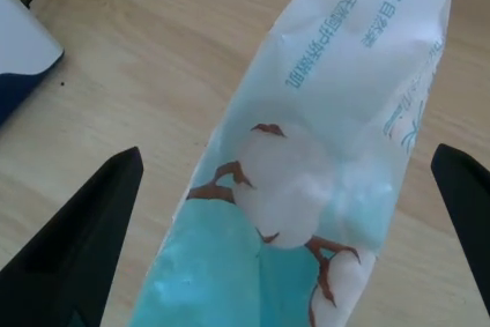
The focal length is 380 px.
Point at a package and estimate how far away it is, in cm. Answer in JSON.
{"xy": [254, 284], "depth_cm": 12.1}
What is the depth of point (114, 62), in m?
0.271
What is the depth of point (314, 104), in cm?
14.4
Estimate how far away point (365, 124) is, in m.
0.147
